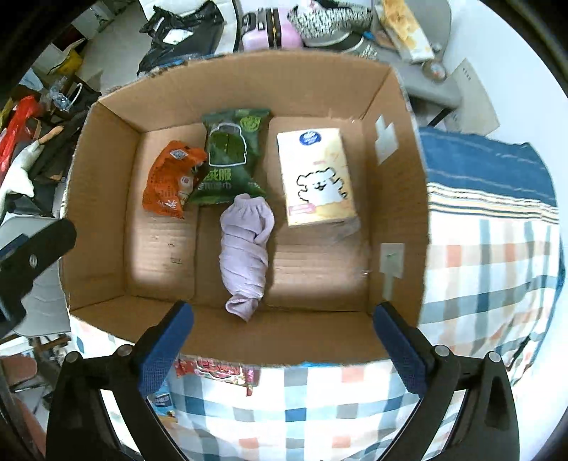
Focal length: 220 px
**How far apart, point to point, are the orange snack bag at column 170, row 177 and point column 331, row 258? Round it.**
It's about 20 cm.

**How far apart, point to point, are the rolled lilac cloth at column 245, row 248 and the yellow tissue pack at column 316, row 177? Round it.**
It's about 9 cm.

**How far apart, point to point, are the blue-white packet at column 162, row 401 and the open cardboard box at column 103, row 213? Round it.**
It's about 27 cm.

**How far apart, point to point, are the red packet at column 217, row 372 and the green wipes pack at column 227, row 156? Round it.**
It's about 25 cm.

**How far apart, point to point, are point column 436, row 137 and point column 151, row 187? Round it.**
It's about 39 cm.

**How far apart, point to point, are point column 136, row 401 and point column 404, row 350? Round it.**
It's about 9 cm.

